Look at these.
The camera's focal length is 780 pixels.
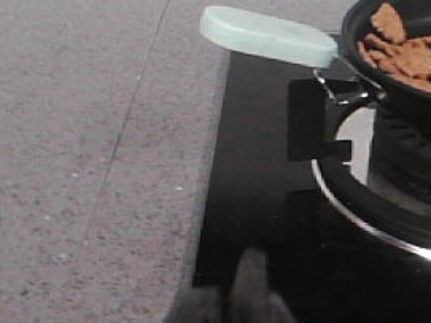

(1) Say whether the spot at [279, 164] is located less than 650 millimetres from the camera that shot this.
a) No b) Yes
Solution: b) Yes
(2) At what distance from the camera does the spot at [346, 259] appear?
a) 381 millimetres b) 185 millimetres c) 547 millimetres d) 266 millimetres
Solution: a) 381 millimetres
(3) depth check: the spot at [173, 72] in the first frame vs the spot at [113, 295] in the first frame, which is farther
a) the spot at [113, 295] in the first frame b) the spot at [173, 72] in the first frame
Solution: b) the spot at [173, 72] in the first frame
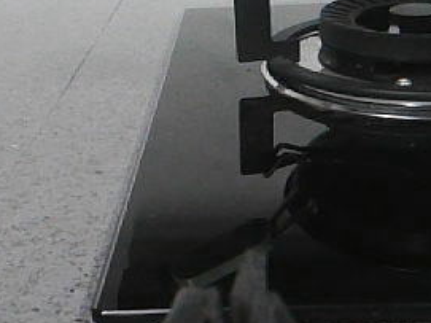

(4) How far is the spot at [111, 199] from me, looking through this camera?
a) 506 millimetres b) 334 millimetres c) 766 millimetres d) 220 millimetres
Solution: b) 334 millimetres
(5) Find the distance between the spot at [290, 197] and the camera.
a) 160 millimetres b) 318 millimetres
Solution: b) 318 millimetres
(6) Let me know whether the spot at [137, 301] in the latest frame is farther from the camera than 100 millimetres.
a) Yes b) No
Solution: a) Yes
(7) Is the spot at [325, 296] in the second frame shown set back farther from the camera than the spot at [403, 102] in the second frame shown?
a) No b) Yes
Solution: a) No
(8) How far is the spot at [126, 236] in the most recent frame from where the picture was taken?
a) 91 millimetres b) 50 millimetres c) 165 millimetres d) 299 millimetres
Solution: d) 299 millimetres
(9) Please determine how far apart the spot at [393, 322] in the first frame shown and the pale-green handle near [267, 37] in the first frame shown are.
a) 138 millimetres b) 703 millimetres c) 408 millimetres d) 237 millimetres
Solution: a) 138 millimetres
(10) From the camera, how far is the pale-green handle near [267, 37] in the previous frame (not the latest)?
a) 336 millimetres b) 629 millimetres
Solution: a) 336 millimetres
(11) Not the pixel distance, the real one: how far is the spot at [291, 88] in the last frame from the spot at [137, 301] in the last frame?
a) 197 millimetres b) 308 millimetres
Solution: a) 197 millimetres
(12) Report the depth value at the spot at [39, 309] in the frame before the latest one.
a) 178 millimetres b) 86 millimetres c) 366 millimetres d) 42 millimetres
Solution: c) 366 millimetres
